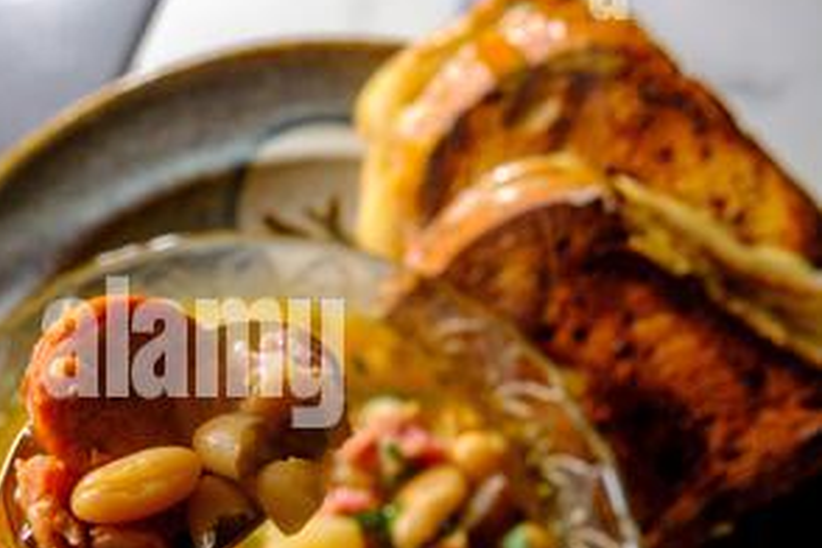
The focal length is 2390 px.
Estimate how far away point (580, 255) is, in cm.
48.0
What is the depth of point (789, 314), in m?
0.49
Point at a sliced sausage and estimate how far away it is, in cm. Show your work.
Location: (88, 384)
Edges: (90, 300), (102, 462)
Apparent size = √((102 - 90)² + (462 - 300)²) = 162 px
Actual size ≈ 2.3 cm
Depth = focal length × actual size / apparent size = 2390 × 2.3 / 162 = 33.9 cm
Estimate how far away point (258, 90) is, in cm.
52.7
